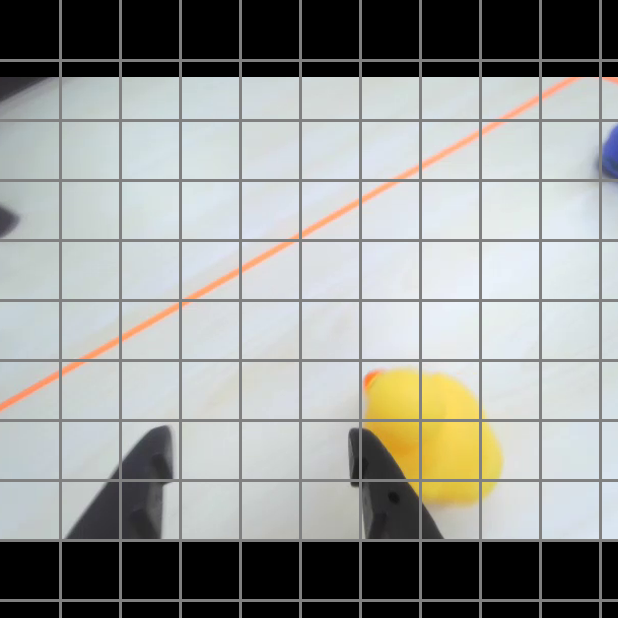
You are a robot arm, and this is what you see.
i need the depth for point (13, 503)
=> 21.5 centimeters.
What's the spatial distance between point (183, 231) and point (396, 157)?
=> 20.3 centimeters.
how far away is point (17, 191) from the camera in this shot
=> 40.6 centimeters.
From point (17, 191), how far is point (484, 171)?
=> 50.1 centimeters.
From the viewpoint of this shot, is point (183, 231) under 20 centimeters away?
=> No.
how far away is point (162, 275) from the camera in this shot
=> 29.7 centimeters.
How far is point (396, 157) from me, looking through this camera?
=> 33.1 centimeters.
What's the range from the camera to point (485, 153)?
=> 32.0 centimeters.
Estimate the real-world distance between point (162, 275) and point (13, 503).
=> 19.5 centimeters.
